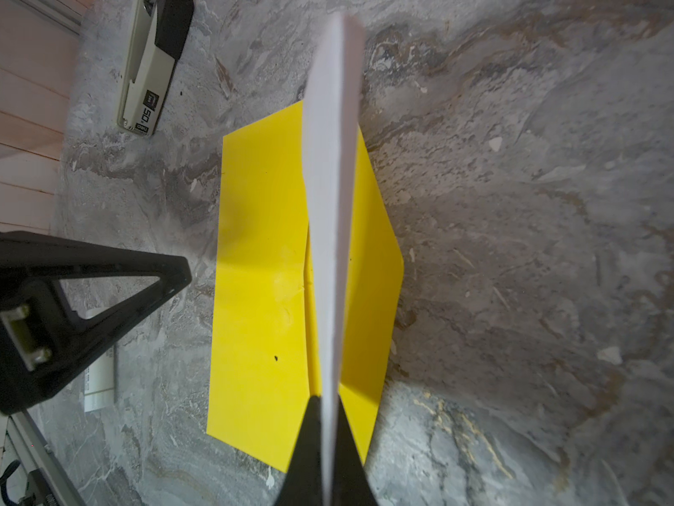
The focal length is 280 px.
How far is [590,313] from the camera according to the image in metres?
0.11

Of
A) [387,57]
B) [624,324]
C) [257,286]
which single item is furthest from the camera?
[257,286]

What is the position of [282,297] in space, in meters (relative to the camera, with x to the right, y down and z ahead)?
(-0.035, 0.027, 0.180)

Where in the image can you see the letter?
(331, 197)

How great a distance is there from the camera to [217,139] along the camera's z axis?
0.24 metres

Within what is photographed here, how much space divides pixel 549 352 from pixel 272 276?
0.15 m

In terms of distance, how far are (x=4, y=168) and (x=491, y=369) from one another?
0.81m

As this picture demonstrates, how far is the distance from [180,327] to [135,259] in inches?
4.90

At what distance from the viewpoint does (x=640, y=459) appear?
0.10 meters

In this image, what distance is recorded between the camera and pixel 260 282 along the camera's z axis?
0.632 feet

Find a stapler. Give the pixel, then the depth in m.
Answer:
(151, 65), 0.277 m

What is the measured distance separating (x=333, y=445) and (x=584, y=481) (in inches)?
3.90

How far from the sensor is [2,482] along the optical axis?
36.7cm

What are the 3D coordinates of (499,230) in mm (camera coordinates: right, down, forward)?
(69, -9, 125)

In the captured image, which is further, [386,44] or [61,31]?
[61,31]

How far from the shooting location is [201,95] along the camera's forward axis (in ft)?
0.86

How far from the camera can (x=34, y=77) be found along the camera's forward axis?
1.710ft

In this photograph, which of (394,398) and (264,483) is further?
(264,483)

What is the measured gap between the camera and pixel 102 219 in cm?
36.2
